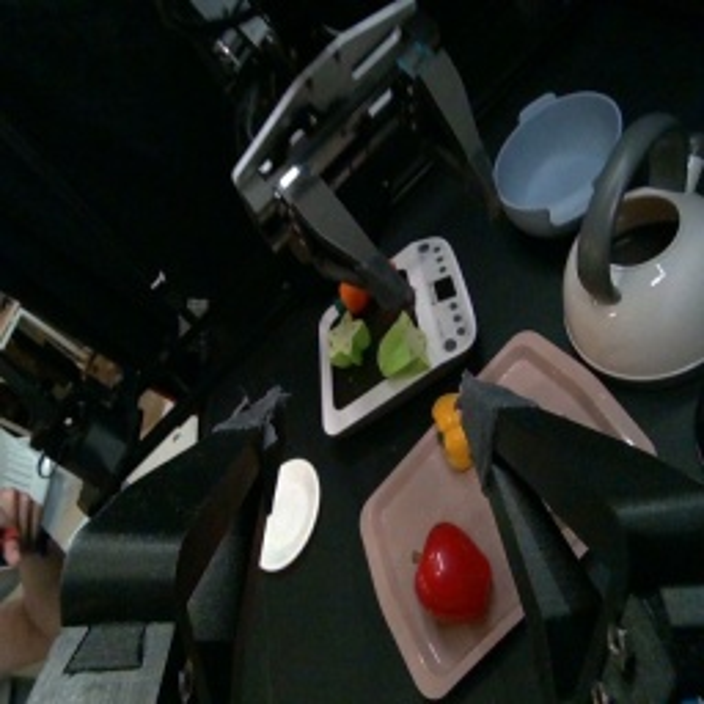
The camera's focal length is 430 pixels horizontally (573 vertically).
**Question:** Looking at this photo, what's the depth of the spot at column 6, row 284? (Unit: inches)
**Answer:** roughly 32.2in

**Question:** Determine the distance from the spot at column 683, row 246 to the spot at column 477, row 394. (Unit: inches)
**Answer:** roughly 10.6in

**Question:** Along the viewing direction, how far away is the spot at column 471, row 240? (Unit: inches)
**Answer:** roughly 21.6in

